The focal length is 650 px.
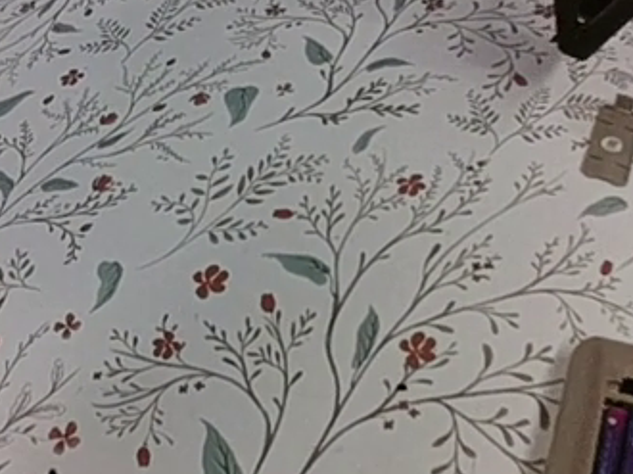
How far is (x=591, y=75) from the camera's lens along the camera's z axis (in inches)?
13.66

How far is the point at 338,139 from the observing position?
1.098 feet

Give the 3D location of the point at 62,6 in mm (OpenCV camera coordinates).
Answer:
(-199, -179, 463)

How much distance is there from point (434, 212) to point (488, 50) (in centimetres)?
13.0

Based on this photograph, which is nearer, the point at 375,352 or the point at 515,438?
the point at 515,438

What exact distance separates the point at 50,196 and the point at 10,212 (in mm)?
24

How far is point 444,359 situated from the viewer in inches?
9.92

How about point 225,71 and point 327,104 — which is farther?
point 225,71

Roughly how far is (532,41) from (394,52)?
0.284ft

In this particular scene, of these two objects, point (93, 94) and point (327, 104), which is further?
point (93, 94)

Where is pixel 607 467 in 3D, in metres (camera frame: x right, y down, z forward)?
(0.097, 0.078, 0.196)

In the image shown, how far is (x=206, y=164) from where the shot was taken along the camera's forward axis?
0.333 m

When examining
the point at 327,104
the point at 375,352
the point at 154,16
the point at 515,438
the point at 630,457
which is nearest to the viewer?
the point at 630,457

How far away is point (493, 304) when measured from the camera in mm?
265

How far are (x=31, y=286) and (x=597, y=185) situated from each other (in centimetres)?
27.7

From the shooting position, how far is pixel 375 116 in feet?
1.123

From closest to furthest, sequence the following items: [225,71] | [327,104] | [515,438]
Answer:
1. [515,438]
2. [327,104]
3. [225,71]

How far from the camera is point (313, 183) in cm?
31.7

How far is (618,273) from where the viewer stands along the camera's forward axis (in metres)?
0.266

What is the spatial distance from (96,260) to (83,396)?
7.2cm

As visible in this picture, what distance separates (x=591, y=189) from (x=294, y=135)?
154 mm

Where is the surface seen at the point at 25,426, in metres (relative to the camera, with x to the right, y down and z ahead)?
(-0.120, 0.081, 0.248)

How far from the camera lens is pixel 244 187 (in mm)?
321
